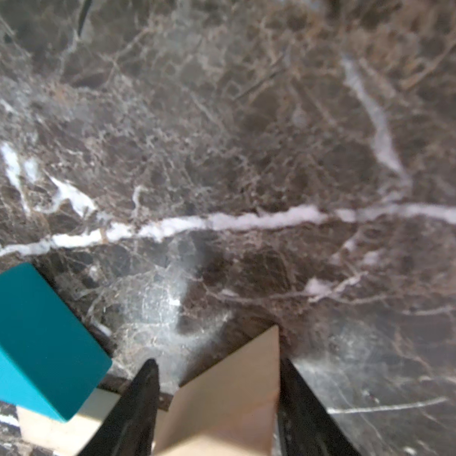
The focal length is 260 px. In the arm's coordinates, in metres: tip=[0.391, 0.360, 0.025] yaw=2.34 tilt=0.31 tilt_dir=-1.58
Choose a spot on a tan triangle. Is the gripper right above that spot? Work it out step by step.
Tan triangle: at (232, 390)
Spot straight below the gripper: (216, 374)
Offset right in the picture: about 0.006 m
Offset up in the picture: about 0.001 m
Picture right, in the arm's axes = (cos(yaw), sin(yaw)) = (cos(2.34), sin(2.34)) = (-0.696, 0.718)
Picture up, in the arm's axes = (-sin(yaw), cos(yaw)) = (-0.718, -0.696)
Move = offset right * picture right + offset up * picture up = 0.006 * (-0.696, 0.718) + 0.001 * (-0.718, -0.696) = (-0.005, 0.004) m
Target = tip + move = (0.391, 0.360) + (-0.005, 0.004) = (0.386, 0.364) m
Distance to move = sqrt((-0.005)^2 + 0.004^2) = 0.006 m
Lined up (within 0.02 m)? 0.006 < 0.02, so yes
